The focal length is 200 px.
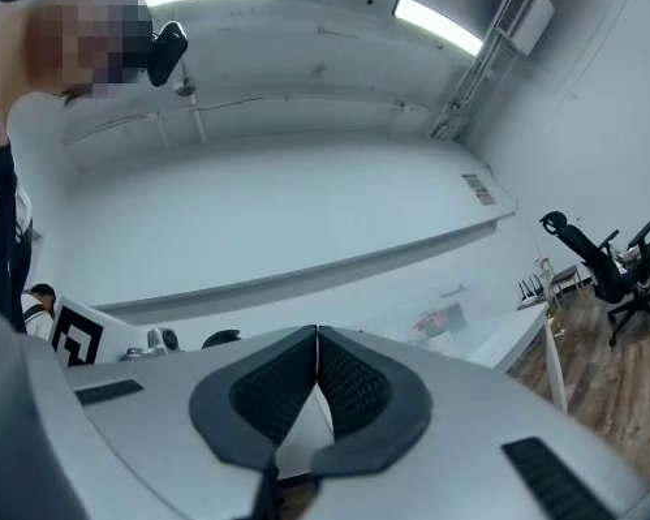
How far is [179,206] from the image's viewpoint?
1.376m

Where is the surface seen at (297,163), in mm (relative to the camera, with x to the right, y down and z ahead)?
(-270, -944, 1774)

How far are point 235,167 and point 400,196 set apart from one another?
166.0 cm

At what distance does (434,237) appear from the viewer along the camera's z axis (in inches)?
70.56

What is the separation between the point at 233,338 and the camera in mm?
857

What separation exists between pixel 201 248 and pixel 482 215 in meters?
2.991

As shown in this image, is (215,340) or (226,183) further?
(226,183)

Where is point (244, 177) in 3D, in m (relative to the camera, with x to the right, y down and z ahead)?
(-0.733, -0.727, 1.593)

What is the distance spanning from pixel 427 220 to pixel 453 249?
478mm

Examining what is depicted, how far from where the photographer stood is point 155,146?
57.40 inches

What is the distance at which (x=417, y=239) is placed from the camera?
1684mm

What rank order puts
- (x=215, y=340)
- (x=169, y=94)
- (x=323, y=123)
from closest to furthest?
(x=215, y=340)
(x=169, y=94)
(x=323, y=123)

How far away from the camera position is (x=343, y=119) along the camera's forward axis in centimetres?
197.5

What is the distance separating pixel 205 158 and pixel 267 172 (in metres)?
0.690

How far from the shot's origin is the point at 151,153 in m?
1.502

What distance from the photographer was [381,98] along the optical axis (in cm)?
181.5

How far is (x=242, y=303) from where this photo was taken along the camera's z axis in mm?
1361

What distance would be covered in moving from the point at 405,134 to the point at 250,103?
7.108 feet

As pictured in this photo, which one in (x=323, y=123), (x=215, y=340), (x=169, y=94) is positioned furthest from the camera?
(x=323, y=123)

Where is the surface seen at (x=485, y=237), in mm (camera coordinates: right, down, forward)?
(2025, -216, 2096)

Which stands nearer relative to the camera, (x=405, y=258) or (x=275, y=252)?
(x=275, y=252)

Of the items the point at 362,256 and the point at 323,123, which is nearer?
the point at 362,256

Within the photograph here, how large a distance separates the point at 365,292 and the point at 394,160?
5.230 feet
